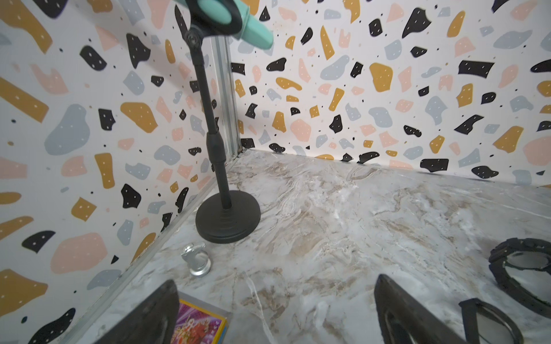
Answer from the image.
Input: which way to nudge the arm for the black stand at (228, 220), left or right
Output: left
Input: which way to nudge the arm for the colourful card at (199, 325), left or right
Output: left
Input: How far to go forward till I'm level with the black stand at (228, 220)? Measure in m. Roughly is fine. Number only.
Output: 0.20
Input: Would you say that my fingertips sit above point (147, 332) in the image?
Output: yes
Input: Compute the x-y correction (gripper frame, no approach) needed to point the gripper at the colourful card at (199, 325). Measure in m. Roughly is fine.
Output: 0.08 to the left and 0.14 down
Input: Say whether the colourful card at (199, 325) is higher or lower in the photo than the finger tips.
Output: lower
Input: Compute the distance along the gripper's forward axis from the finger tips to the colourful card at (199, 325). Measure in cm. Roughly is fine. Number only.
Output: 6
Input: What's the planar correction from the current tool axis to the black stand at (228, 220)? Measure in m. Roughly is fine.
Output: 0.07 to the left and 0.12 down
